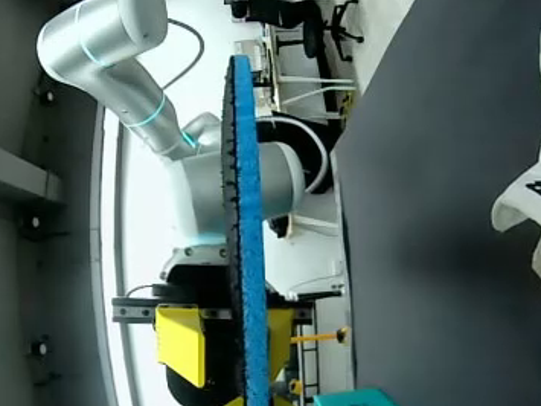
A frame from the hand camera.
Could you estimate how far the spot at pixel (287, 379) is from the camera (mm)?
The camera is 2586 mm from the spot at pixel (287, 379).
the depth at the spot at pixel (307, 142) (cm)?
Approximately 242.7 cm.
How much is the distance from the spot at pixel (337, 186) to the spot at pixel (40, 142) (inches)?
Roughly 134.8 in in a straight line.
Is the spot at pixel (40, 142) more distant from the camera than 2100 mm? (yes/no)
yes
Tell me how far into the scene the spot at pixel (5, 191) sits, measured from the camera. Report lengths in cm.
Depth: 207.2 cm.
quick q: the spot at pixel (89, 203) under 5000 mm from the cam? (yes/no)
yes
